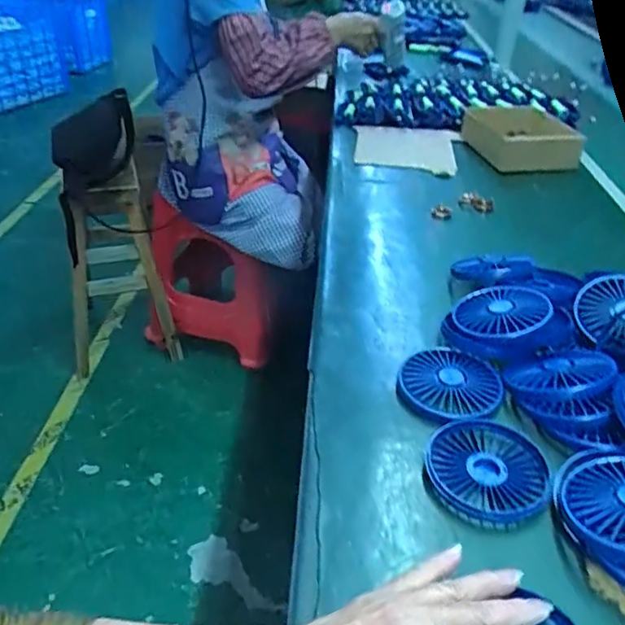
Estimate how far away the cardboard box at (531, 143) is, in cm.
100.3
